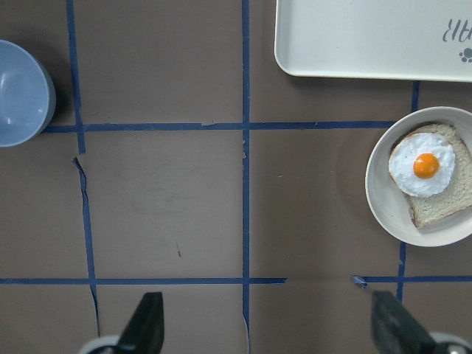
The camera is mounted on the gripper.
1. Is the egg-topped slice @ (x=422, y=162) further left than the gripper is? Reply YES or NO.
NO.
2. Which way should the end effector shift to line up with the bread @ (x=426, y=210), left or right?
right
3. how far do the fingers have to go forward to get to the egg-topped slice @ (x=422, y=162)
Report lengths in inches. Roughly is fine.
12
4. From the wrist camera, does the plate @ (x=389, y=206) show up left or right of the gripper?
right
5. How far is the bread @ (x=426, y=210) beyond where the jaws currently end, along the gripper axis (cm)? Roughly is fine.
33
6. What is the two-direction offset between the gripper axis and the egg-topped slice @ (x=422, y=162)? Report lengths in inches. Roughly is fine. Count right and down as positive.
9, -2
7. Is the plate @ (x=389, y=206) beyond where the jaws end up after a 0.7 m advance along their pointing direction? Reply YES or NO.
NO.
